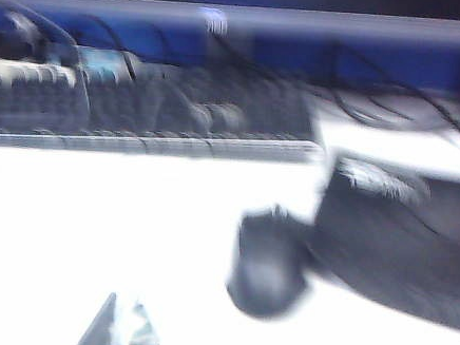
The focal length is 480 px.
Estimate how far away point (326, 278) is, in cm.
37.9
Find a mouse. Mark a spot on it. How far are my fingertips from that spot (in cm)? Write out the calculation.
Where the fingertips would meet: pixel (123, 299), depth ≈ 9.6 cm
Mouse: pixel (266, 282), depth ≈ 34.7 cm
Forward = object depth − fingertip depth = 34.7 − 9.6 = 25.1 cm
Right of the fingertips ≈ 7.9 cm
Down from the fingertips ≈ 8.5 cm
Distance = √(forward² + right² + down²) = √(25.1² + 7.9² + 8.5²) = 27.7 cm
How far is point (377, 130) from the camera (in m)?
0.578
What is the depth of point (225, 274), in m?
0.383
